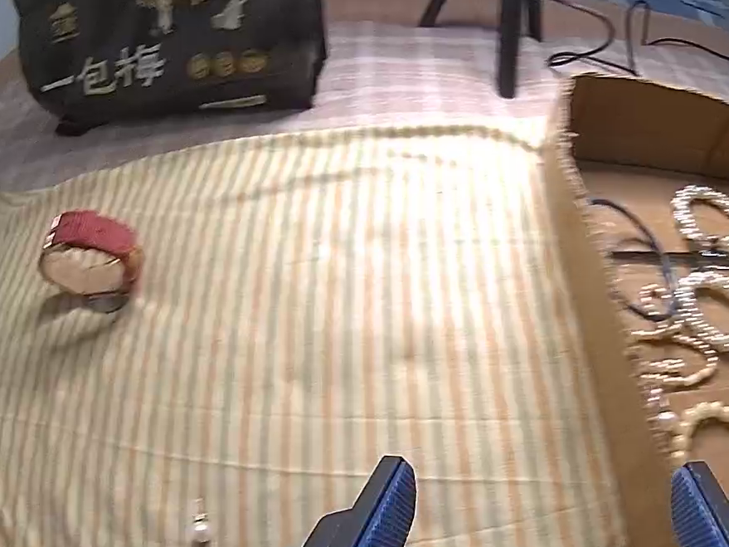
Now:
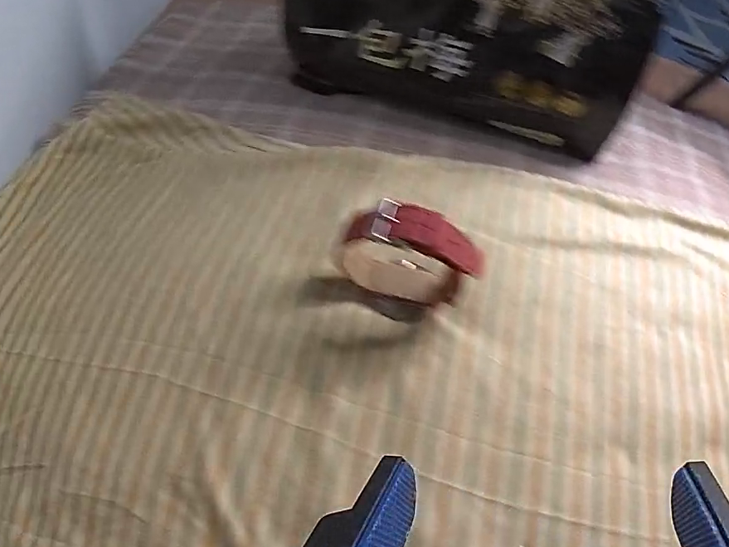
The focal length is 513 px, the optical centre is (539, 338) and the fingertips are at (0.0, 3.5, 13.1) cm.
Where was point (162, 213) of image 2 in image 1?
out of view
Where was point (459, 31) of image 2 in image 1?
[147, 38]
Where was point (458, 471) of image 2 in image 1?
[141, 434]
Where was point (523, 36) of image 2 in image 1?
[199, 19]
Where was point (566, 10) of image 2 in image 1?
out of view
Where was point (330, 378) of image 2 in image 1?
[54, 377]
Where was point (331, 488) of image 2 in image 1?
[56, 469]
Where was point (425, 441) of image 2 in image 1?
[117, 412]
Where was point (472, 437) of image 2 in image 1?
[151, 401]
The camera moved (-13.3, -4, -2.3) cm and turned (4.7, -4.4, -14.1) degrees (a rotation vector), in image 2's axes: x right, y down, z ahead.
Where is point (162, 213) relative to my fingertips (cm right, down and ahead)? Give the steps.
In image 1: out of view, so can't triangulate
Depth by eye ≈ 20.9 cm
Right of the camera ≈ -19.7 cm
Down from the camera ≈ -6.5 cm
From the fingertips = (right, down, depth) − fingertips = (-19.7, -6.5, 20.9) − (0.0, 3.5, 13.1) = (-19.7, -10.0, 7.8) cm
Between the fingers? no
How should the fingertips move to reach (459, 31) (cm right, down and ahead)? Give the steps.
In image 1: (147, 38)
Lens distortion: too large to triangulate
Depth by eye ≈ 26.8 cm
Right of the camera ≈ -4.8 cm
Down from the camera ≈ -18.6 cm
From the fingertips = (right, down, depth) − fingertips = (-4.8, -18.6, 26.8) − (0.0, 3.5, 13.1) = (-4.8, -22.1, 13.7) cm
Between the fingers? no
